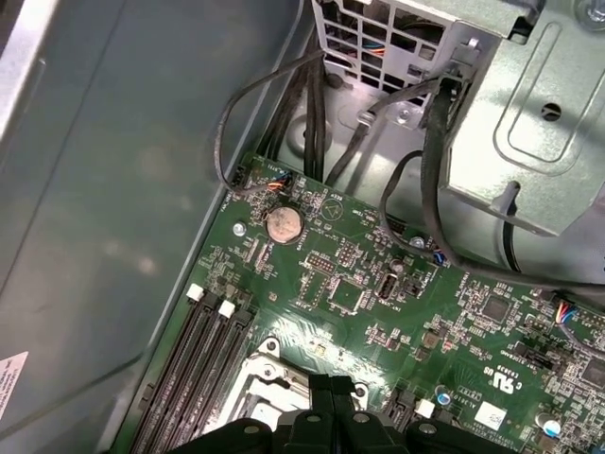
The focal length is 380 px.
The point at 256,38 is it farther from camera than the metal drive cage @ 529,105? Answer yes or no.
yes

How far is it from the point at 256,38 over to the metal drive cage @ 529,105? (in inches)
4.8 in

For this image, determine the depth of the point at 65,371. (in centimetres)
15.2 cm

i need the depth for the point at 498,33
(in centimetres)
12.4 cm

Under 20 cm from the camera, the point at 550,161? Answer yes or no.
yes

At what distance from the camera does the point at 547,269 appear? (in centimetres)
20.7 cm

